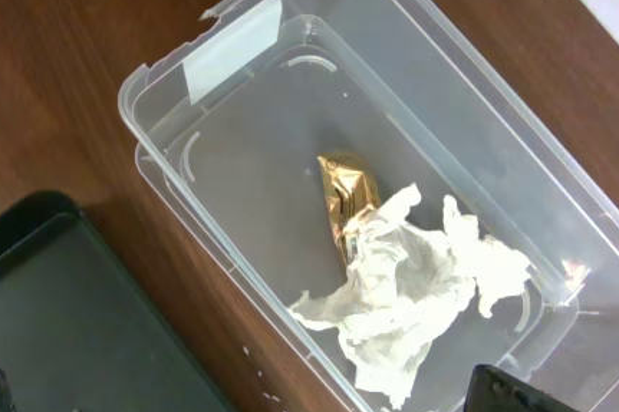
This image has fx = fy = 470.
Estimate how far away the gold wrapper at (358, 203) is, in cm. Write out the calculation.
True size ≈ 3.8 cm
Edge pixels: (327, 211), (379, 199)
Apparent size = √((379 - 327)² + (211 - 199)²) = 53 px
Depth = focal length × true size / apparent size = 470 × 3.8 / 53 = 33.7 cm
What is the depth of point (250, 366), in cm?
34.3
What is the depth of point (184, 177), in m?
0.354
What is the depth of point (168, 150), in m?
0.355
